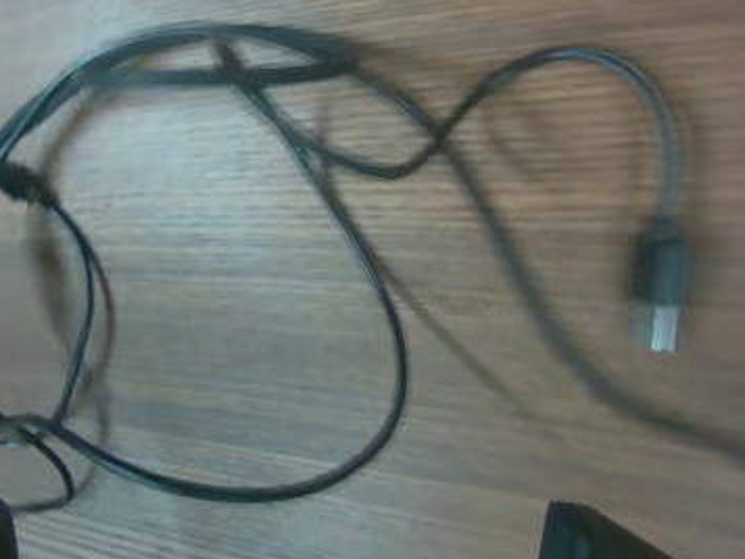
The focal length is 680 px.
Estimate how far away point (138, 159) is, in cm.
25.1
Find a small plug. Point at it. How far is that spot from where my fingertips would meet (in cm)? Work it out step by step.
Where the fingertips would meet: pixel (286, 536), depth ≈ 9.5 cm
Small plug: pixel (662, 261), depth ≈ 18.0 cm
Ahead = object depth - fingertip depth = 18.0 - 9.5 = 8.5 cm
Right of the fingertips ≈ 10.0 cm
Down from the fingertips ≈ -4.2 cm
Distance = sqrt(ahead^2 + right^2 + down^2) = sqrt(8.5^2 + 10.0^2 + (-4.2)^2) = 13.8 cm
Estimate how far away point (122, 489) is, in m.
0.28
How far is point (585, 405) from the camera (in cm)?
19.5
